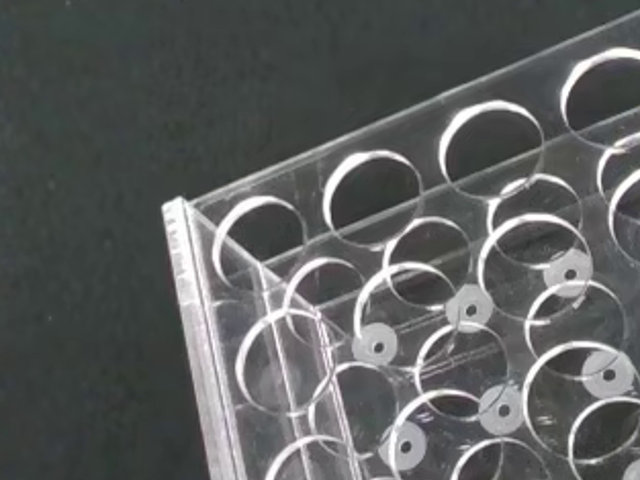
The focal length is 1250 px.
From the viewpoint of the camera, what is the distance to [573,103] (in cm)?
30.1

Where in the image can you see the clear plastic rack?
(585,368)

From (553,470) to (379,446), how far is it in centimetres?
3.9

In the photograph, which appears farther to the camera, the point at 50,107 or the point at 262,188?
the point at 50,107

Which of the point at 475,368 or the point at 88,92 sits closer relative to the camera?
the point at 475,368

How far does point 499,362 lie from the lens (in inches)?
11.13

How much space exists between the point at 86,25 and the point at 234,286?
144 mm

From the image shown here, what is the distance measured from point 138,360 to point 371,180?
0.247 feet

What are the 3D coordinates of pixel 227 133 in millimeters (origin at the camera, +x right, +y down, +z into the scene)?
(-25, -29, 336)

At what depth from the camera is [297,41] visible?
339mm

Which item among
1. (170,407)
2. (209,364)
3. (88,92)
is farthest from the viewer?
(88,92)

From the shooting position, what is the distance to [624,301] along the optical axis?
27.8cm

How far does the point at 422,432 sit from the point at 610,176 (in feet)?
0.236

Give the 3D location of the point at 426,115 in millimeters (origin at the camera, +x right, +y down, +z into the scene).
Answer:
(21, -25, 248)

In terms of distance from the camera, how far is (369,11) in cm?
33.4

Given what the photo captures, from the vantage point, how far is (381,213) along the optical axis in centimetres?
30.1

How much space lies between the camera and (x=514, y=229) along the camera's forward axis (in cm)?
29.2

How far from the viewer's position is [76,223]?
0.343 metres
